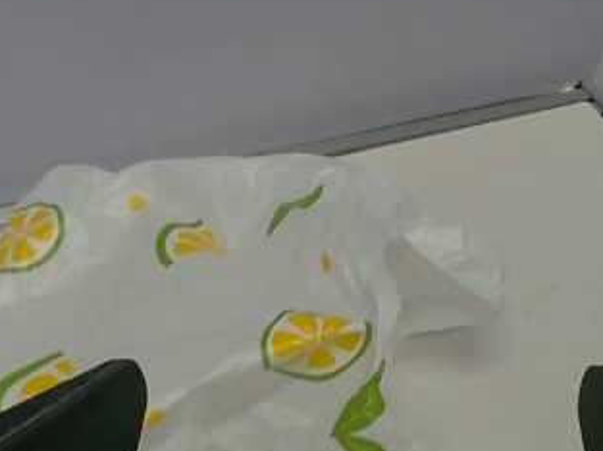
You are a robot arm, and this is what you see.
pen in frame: false
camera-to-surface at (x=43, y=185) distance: 0.544m
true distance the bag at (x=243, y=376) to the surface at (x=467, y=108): 0.622m
